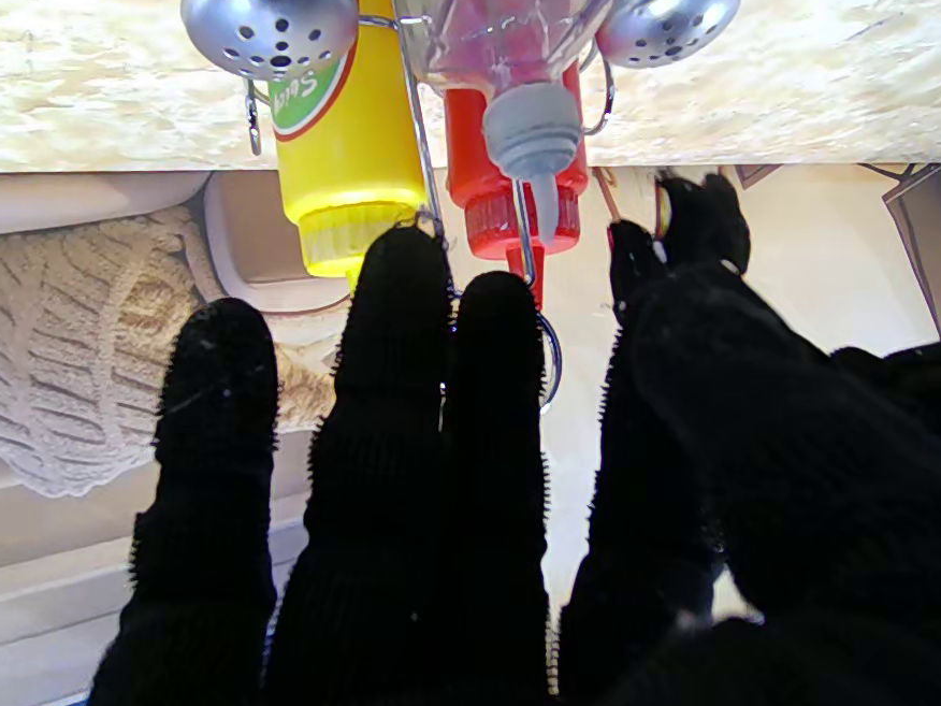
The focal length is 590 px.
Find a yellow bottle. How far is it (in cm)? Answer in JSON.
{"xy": [353, 189], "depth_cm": 16.7}
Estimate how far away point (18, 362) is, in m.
0.336
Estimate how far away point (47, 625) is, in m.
0.313
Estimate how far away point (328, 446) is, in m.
0.089
